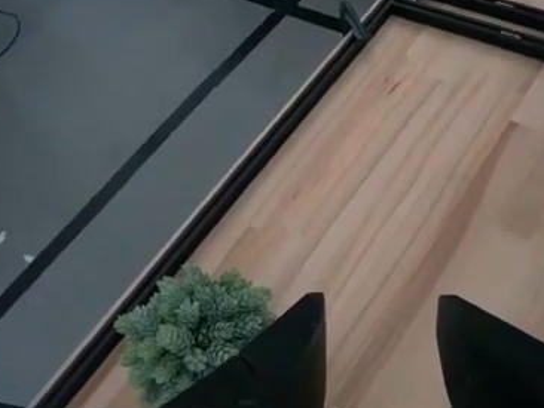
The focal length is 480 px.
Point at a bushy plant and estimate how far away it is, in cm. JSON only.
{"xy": [204, 315], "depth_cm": 42.8}
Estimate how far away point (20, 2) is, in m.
2.47
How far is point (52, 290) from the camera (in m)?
1.63
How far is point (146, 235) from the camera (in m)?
1.68
